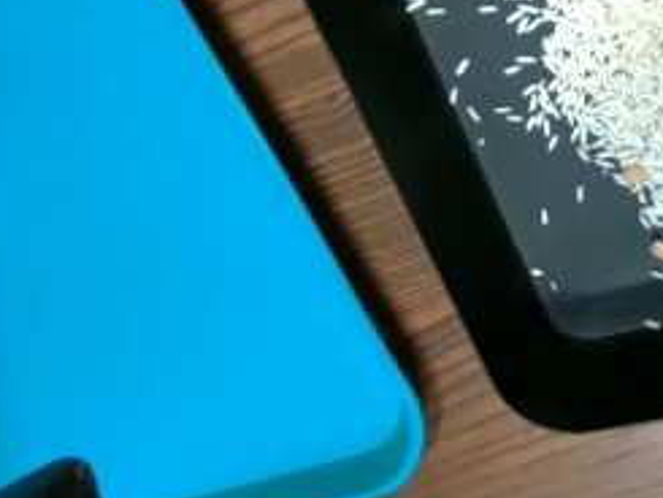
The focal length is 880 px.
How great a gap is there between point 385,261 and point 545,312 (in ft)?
0.210

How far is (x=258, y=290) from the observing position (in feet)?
1.216

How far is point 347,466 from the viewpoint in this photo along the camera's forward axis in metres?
0.394

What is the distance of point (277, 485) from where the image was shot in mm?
420

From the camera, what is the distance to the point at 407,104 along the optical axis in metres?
0.286

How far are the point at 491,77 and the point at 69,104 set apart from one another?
17.2cm

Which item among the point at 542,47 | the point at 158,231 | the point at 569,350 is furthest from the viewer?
the point at 158,231

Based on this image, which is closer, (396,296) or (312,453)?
(396,296)

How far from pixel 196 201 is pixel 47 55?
0.077 metres

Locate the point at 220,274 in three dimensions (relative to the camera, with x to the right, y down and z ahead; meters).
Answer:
(-0.042, 0.010, 0.375)

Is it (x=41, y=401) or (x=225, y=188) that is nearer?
(x=225, y=188)

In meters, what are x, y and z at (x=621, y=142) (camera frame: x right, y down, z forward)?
(0.094, -0.035, 0.273)

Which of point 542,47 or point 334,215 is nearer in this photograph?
point 542,47

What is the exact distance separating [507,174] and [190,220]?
13.4 centimetres

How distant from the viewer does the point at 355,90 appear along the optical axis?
272 millimetres

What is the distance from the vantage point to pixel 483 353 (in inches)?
11.59

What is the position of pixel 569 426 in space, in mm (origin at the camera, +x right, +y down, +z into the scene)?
(83, 62, 301)

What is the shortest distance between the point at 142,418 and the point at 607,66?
0.910 ft

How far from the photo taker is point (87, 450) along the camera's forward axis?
1.520 ft

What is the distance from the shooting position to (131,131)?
0.358m

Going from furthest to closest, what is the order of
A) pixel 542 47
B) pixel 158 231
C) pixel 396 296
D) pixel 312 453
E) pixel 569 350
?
pixel 312 453
pixel 158 231
pixel 396 296
pixel 569 350
pixel 542 47

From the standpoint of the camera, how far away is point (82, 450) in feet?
1.526

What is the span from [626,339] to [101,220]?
21.8 centimetres
